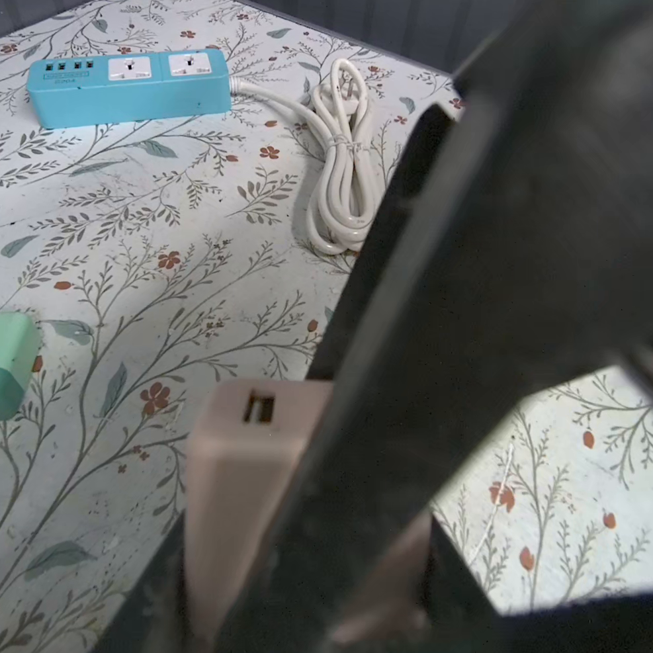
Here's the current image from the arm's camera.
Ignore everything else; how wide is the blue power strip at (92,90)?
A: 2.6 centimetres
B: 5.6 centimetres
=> B
